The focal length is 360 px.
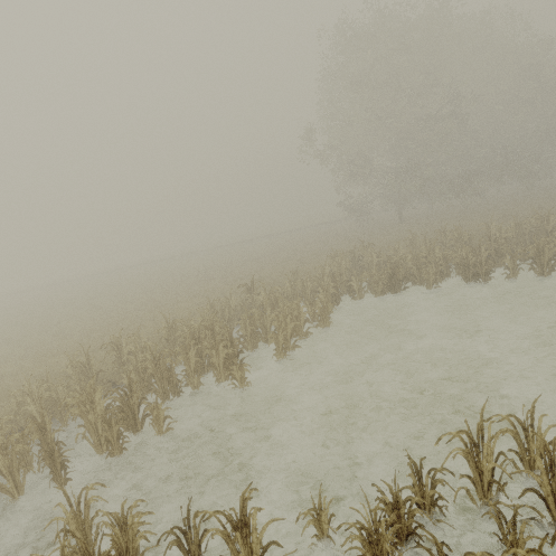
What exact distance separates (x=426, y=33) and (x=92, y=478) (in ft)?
113

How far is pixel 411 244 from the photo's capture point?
19.7 m

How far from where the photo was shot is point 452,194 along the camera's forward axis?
30055mm

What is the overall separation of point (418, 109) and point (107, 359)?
26531mm

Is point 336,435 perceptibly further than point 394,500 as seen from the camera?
Yes

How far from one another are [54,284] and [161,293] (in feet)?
102

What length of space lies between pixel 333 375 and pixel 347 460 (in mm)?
3597

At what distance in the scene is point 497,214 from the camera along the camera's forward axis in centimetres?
2789

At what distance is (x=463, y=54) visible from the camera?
30523 millimetres

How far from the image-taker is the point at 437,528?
17.6ft

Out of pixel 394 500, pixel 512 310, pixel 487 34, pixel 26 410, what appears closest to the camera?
pixel 394 500

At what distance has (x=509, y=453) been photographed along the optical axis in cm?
707

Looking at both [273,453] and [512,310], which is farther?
[512,310]

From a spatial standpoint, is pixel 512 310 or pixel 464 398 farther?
pixel 512 310

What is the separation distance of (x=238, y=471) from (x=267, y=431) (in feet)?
4.53

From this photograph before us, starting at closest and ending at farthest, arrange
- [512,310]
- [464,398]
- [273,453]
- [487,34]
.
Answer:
[273,453] → [464,398] → [512,310] → [487,34]

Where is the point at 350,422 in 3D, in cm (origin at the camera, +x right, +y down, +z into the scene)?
(170, 344, 877)

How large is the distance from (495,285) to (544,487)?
39.3ft

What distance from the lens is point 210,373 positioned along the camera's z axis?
39.7 ft

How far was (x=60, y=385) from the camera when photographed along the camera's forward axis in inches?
406

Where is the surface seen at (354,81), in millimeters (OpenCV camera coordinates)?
(5276, -13899, 25576)

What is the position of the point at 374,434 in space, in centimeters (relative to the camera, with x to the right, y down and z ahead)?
(210, 348, 821)
